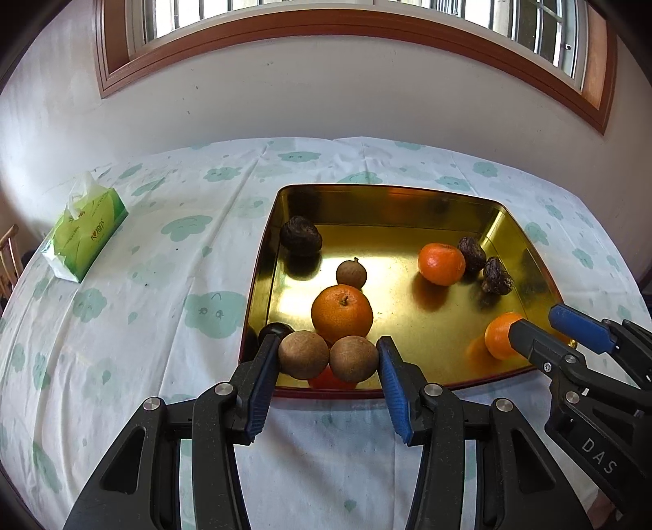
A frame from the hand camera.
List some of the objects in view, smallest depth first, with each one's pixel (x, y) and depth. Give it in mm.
- black round fruit: [281, 330], 155 mm
- gold metal tray: [440, 331], 181 mm
- dark brown dried date: [497, 280], 183 mm
- dark brown dried date: [474, 256], 203 mm
- dark brown dried date: [299, 236], 209 mm

